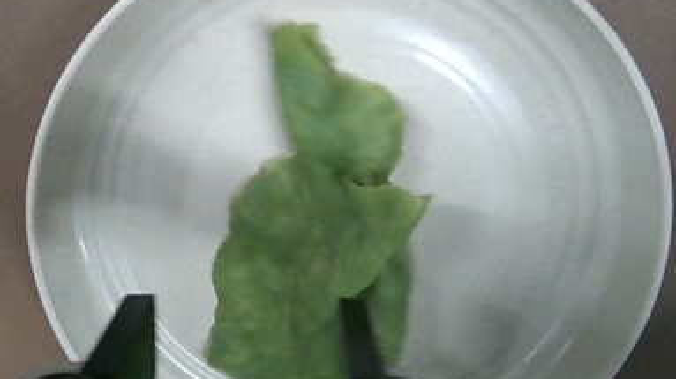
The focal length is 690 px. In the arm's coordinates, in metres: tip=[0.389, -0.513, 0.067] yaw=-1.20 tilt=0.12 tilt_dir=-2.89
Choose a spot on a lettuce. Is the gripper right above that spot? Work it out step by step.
Lettuce: pixel (311, 231)
Going straight down, the gripper lands at: (256, 263)
Gap right in the image ~ 0.017 m
Gap up in the image ~ 0.011 m
Image right, in the arm's axes = (cos(yaw), sin(yaw)) = (cos(-1.20), sin(-1.20)) = (0.362, -0.932)
Image up, in the arm's axes = (-sin(yaw), cos(yaw)) = (0.932, 0.362)
Move = gap right * image right + gap up * image up = 0.017 * (0.362, -0.932) + 0.011 * (0.932, 0.362) = (0.016, -0.012) m
New position = tip + move = (0.389, -0.513) + (0.016, -0.012) = (0.405, -0.525) m
Length of the move = sqrt(0.016**2 + (-0.012)**2) = 0.02000 m
Lined up (within 0.02 m)? 0.02000 >= 0.02, so no
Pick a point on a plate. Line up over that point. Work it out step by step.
Plate: pixel (521, 143)
Going straight down, the gripper lands at: (256, 263)
Gap right in the image ~ 0.085 m
Gap up in the image ~ 0.034 m
Image right, in the arm's axes = (cos(yaw), sin(yaw)) = (cos(-1.20), sin(-1.20)) = (0.362, -0.932)
Image up, in the arm's axes = (-sin(yaw), cos(yaw)) = (0.932, 0.362)
Move = gap right * image right + gap up * image up = 0.085 * (0.362, -0.932) + 0.034 * (0.932, 0.362) = (0.062, -0.067) m
New position = tip + move = (0.389, -0.513) + (0.062, -0.067) = (0.451, -0.580) m
Length of the move = sqrt(0.062**2 + (-0.067)**2) = 0.091 m
Lined up before moving (within 0.02 m)? 0.091 >= 0.02, so no
